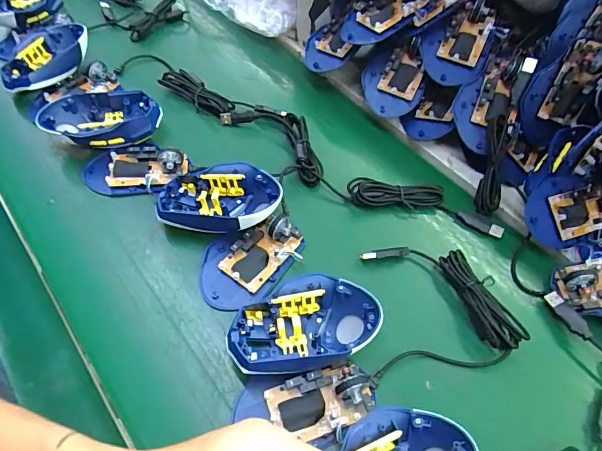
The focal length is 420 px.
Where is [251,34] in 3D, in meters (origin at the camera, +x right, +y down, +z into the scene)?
(-0.072, -0.277, 0.606)

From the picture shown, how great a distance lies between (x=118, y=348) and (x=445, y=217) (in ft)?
1.098

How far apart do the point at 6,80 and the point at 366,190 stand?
43.4cm

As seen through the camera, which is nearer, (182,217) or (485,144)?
(182,217)

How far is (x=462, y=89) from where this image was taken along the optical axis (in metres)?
0.465

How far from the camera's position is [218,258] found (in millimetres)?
394

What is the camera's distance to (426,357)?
0.354 metres

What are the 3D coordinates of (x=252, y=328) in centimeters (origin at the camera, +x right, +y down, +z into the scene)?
(-4.0, 8.5, 34.5)

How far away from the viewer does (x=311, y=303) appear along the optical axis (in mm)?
359

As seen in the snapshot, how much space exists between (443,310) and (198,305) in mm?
222

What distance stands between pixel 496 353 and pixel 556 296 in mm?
83

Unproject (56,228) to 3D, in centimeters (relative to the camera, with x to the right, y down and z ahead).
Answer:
(-23.5, 0.3, 40.3)

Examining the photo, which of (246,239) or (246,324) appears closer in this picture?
(246,324)

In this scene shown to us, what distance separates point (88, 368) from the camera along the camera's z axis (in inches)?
13.19

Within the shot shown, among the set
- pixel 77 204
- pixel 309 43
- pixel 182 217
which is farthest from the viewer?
pixel 309 43

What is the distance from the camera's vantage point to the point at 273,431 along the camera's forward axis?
8.62 inches

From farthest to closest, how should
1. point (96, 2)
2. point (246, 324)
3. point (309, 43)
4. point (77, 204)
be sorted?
point (96, 2) > point (309, 43) > point (77, 204) > point (246, 324)

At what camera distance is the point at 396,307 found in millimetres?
381

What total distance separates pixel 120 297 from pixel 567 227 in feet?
1.392

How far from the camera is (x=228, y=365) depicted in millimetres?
344

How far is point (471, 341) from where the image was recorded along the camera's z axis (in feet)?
1.197

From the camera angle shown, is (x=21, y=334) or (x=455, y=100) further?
(x=455, y=100)

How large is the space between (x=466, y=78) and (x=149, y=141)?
1.174 ft
